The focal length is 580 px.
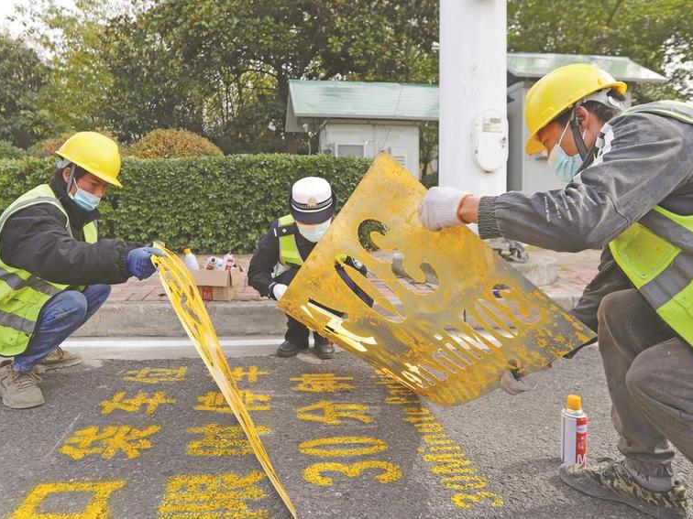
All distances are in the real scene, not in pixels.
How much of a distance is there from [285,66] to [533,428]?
15.8m

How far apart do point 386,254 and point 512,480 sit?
5259mm

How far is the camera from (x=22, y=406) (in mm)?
2918

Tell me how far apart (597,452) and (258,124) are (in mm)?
15541

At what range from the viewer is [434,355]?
7.75 feet

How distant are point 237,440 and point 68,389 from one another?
4.06 ft

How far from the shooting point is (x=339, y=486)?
2.16m

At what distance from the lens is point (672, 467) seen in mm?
2260

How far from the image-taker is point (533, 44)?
15189 millimetres

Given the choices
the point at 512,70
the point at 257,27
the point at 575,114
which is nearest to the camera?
the point at 575,114

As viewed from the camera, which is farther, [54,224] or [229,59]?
[229,59]

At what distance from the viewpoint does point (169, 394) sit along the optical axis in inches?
122

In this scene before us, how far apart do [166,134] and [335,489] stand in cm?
806

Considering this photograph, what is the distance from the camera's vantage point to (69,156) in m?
2.98

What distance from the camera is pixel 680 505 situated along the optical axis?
2021 mm

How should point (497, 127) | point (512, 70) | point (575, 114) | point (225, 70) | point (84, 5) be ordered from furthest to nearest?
1. point (84, 5)
2. point (225, 70)
3. point (512, 70)
4. point (497, 127)
5. point (575, 114)

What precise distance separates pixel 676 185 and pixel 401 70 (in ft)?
47.7

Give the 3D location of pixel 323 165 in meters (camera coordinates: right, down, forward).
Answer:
(-0.30, -1.21, 7.35)

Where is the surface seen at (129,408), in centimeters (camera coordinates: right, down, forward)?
(-110, 76, 292)

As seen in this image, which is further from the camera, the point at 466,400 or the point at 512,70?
the point at 512,70

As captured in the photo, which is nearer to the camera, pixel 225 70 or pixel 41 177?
pixel 41 177

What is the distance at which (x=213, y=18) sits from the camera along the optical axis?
1323 centimetres

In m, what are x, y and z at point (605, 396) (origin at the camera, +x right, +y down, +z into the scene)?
(1.41, 0.75, 3.15)
